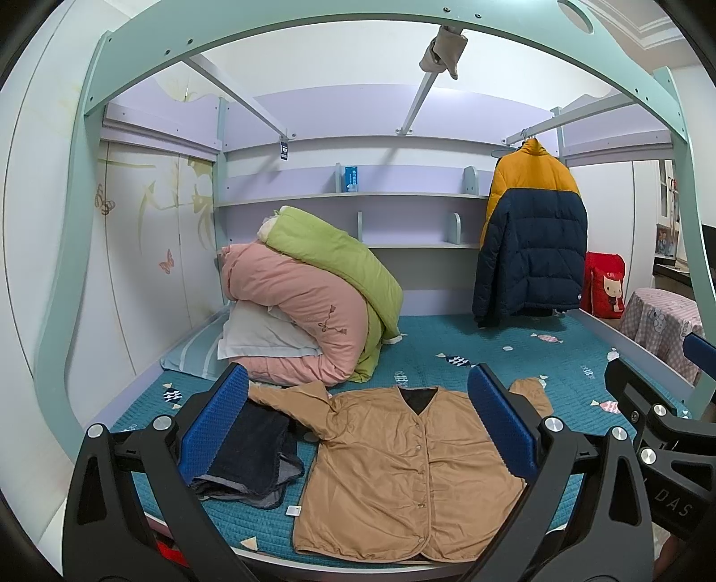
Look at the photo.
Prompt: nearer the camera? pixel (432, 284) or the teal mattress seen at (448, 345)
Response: the teal mattress seen at (448, 345)

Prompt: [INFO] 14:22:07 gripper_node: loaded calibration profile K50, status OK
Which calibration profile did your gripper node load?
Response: The gripper node loaded calibration profile K50.

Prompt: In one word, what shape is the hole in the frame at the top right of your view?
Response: Oval

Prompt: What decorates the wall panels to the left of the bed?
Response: They have butterflies and pale yellow-green plant-like designs on them.

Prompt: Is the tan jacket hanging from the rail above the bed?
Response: No, it's lying on the bed.

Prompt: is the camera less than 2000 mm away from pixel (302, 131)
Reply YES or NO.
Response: YES

